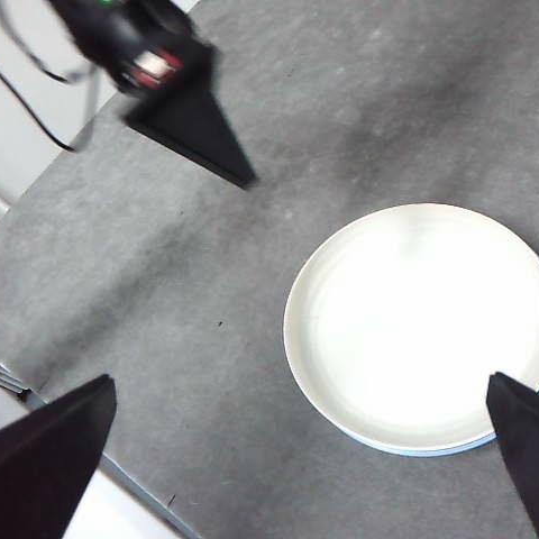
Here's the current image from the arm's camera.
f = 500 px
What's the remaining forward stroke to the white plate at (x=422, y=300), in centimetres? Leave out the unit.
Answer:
27.1
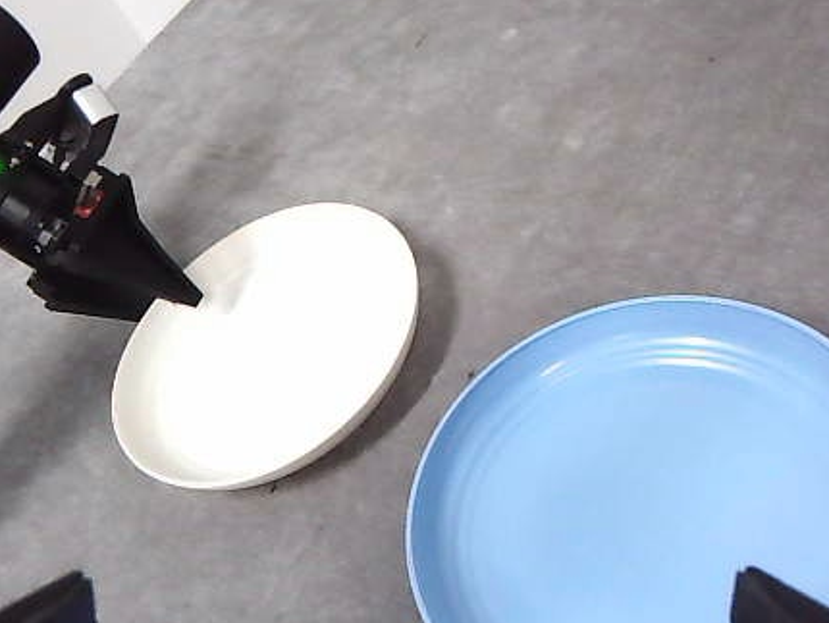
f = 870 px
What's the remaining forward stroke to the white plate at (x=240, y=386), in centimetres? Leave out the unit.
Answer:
37.3
